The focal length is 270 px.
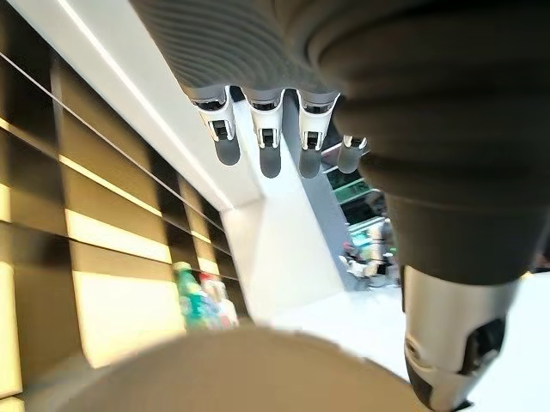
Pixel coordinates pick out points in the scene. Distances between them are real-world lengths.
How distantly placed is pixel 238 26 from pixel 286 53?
14 mm

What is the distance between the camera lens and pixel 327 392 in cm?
12.1

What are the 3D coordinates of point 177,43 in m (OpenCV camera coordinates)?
(-0.030, -0.052, 0.079)

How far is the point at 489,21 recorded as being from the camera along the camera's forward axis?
41mm

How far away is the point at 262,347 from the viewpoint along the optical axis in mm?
135

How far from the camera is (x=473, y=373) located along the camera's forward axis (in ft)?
0.238

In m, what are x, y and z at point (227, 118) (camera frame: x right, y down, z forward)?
(-0.030, -0.058, 0.151)

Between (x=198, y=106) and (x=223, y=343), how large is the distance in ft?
0.390

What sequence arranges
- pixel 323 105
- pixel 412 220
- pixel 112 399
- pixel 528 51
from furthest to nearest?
pixel 323 105, pixel 112 399, pixel 412 220, pixel 528 51

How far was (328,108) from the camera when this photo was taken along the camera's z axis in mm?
156

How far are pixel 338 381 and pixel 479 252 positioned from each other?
0.096m

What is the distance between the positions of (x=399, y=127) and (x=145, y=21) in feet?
0.246

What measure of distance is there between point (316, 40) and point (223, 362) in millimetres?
131

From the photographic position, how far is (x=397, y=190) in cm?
6.1

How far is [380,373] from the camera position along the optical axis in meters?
0.129

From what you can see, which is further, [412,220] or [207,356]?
[207,356]

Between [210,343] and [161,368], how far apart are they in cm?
2.3

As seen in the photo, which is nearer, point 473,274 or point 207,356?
point 473,274

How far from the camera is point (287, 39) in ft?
0.208

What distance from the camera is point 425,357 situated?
7.7cm

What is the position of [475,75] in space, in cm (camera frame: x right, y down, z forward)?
(3.3, -2.4, 4.5)

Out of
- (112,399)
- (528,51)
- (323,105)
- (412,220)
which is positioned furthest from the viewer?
(323,105)
